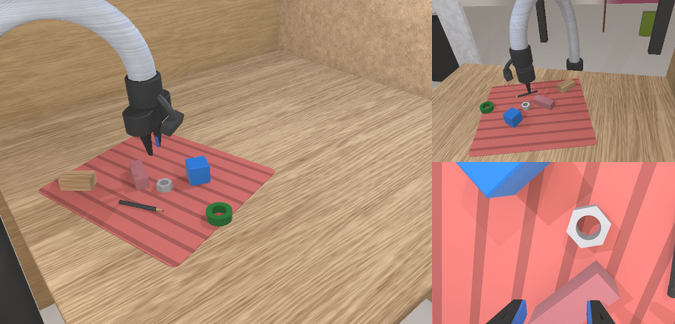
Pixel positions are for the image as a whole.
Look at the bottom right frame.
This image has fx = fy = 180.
Question: Please report the distance between the lens and the block at pixel (573, 301). No need to be exact.
Answer: Around 0.16 m.

Question: What side-to-side motion aligns the claw with the nut? No need to be exact.
Answer: 0.02 m to the right, more or less.

Question: Gripper pointing at the block at pixel (573, 301) with under 0.02 m of offset from its axis?
Answer: no

